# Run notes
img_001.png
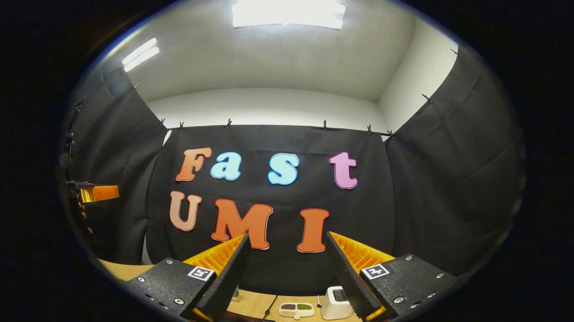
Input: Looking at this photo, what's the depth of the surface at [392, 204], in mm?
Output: about 719 millimeters
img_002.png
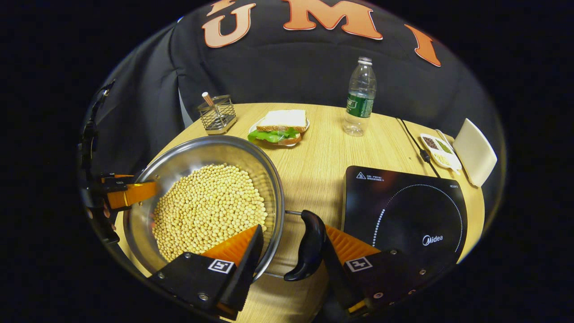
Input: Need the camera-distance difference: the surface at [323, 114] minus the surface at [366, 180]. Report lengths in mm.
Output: about 251 millimeters
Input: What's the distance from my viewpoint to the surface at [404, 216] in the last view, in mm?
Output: about 130 millimeters
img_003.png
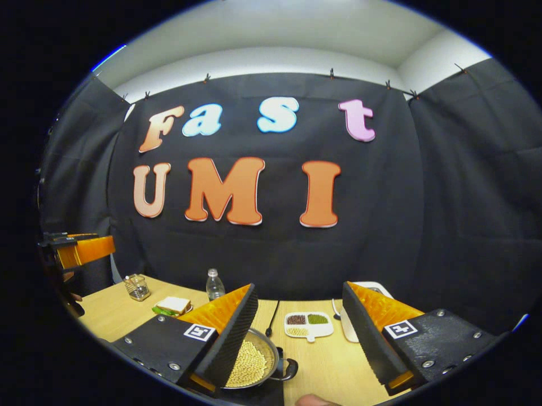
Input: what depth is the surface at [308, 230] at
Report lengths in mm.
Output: about 689 millimeters
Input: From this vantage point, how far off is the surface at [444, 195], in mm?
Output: about 605 millimeters
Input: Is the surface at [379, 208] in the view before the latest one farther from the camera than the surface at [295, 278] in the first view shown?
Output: no
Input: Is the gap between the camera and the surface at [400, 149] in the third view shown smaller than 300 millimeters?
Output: no
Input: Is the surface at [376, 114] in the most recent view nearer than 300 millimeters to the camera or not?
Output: no
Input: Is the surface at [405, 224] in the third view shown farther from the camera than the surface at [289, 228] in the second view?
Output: yes
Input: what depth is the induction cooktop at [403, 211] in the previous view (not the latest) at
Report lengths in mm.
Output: about 136 millimeters
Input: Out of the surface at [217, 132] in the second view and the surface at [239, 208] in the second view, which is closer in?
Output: the surface at [239, 208] in the second view
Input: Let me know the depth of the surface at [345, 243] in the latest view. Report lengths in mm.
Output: about 672 millimeters
